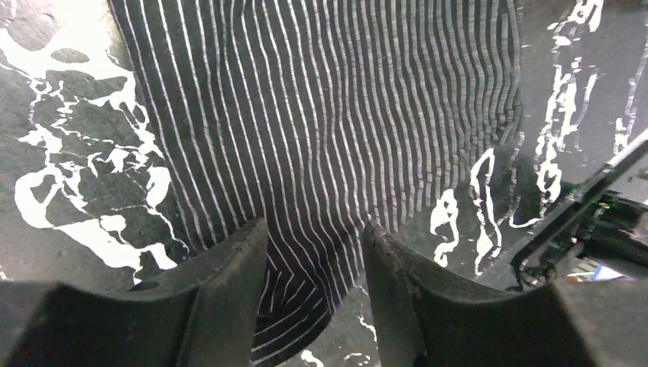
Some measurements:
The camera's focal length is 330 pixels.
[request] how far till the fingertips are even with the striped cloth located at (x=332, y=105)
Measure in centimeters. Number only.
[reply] 4.3
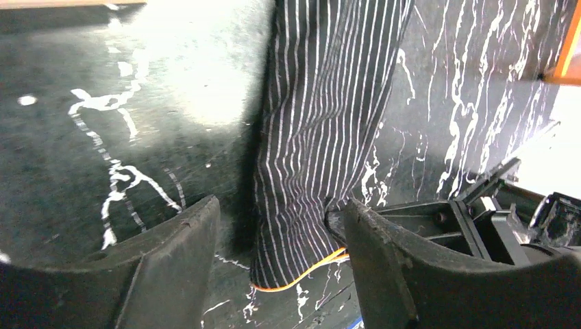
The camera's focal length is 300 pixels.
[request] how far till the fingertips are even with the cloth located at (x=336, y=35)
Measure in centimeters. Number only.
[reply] 7.3
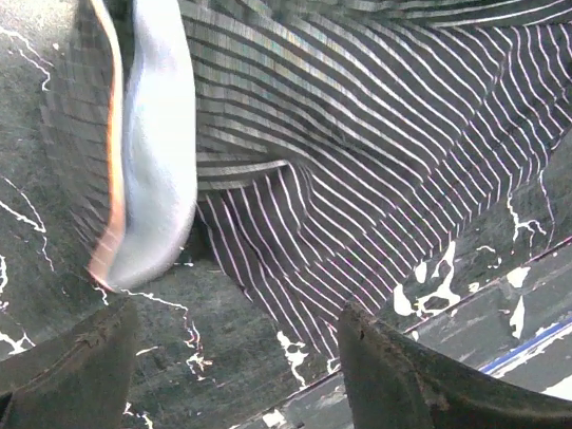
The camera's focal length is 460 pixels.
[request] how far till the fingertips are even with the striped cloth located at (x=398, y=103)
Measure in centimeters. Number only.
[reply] 8.9
